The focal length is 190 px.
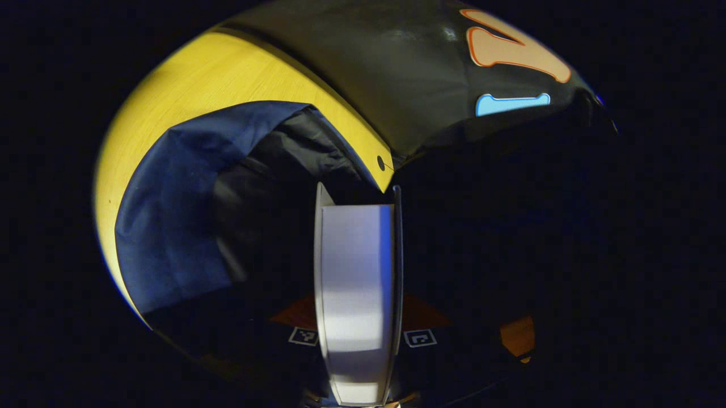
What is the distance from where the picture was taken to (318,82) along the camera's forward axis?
0.974 feet

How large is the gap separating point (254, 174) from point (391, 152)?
584mm

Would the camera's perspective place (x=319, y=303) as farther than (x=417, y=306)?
No

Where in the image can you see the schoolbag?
(171, 215)

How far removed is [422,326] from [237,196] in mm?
165

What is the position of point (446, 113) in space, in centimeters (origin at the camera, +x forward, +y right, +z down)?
(38.0, 21.7, -28.1)

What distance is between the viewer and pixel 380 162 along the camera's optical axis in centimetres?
53.1

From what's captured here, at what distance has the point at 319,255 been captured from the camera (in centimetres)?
7.3

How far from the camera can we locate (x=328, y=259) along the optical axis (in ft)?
0.242

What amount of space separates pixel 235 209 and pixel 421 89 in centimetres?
41.9

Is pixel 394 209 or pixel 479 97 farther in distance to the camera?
pixel 479 97

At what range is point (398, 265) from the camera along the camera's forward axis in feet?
0.235

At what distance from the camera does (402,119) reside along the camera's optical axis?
17.18 inches

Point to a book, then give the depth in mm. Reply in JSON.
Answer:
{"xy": [357, 272], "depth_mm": 73}

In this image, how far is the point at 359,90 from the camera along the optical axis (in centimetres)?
32.8

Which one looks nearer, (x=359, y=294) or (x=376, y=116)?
(x=359, y=294)

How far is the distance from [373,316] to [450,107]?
0.493 metres

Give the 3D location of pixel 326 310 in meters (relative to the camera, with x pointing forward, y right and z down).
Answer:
(0.069, -0.017, 0.053)

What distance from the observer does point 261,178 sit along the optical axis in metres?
0.143
